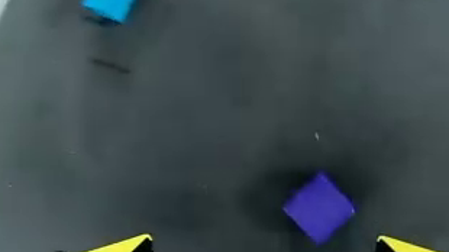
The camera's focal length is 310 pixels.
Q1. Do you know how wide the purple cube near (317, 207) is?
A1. 3.1 cm

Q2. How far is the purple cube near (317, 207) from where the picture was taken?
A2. 16.3 cm

